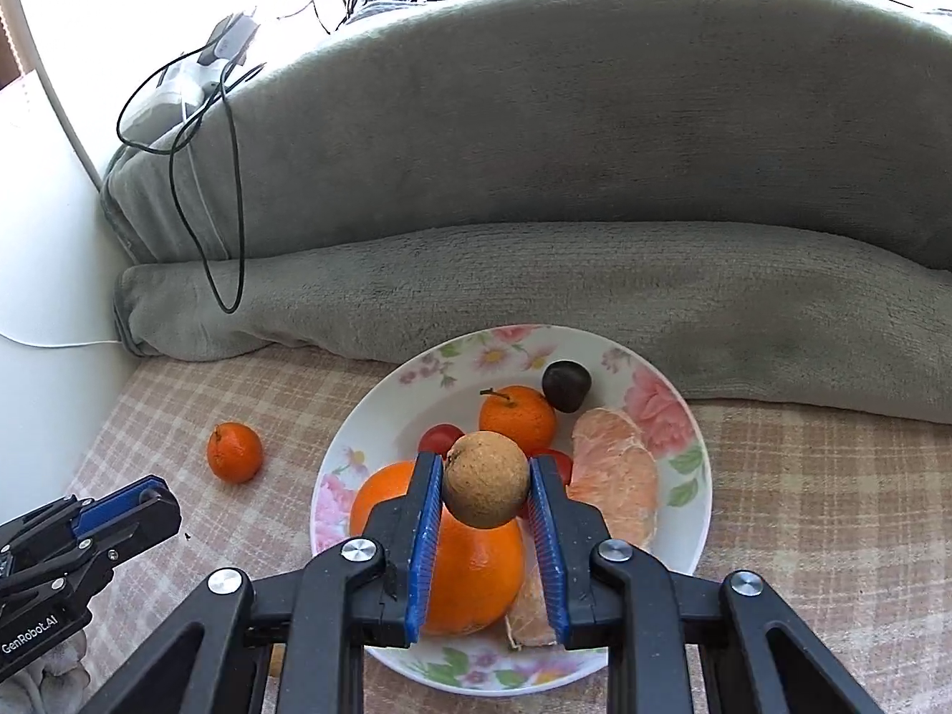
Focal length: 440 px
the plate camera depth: 172 mm
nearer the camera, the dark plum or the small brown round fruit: the small brown round fruit
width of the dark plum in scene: 23 mm
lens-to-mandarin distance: 197 mm
